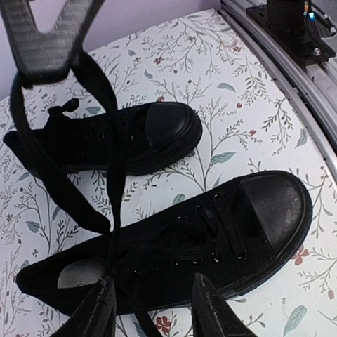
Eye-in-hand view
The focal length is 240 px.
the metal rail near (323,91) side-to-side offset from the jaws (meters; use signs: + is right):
0.212
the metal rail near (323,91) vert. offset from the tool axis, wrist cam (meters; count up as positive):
0.068
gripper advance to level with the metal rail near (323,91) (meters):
0.191
